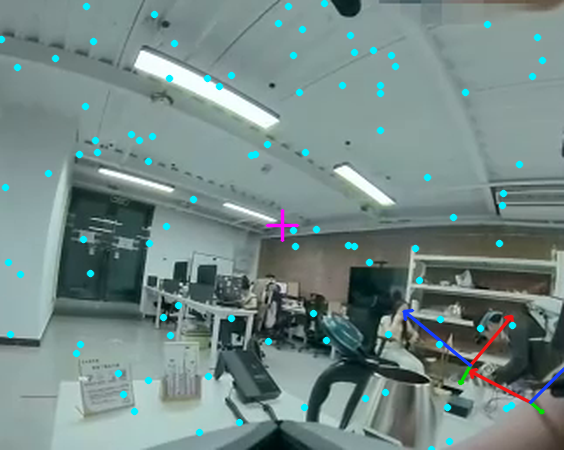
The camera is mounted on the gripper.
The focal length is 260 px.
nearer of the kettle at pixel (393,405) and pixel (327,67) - The kettle at pixel (393,405).
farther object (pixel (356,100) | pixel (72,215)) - Pixel (72,215).
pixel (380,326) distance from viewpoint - 3.0 meters.
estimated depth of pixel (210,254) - 5.5 meters.
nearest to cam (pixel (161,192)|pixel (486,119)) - Pixel (486,119).
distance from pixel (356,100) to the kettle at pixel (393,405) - 2.6 meters.
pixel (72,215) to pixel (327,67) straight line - 5.1 meters.
